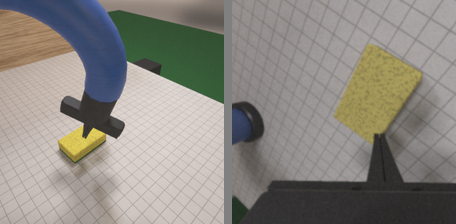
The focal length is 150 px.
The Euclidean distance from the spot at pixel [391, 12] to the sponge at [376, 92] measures 0.098 m.
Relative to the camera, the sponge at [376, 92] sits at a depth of 0.170 m.
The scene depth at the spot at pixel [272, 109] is 0.322 m.
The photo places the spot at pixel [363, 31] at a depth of 0.186 m.
